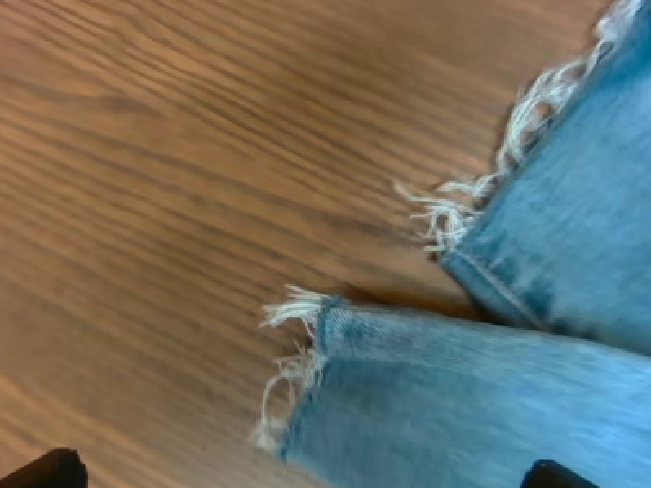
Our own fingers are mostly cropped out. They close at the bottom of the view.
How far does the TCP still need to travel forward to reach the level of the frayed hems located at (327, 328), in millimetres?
96 mm
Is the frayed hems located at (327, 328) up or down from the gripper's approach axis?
down
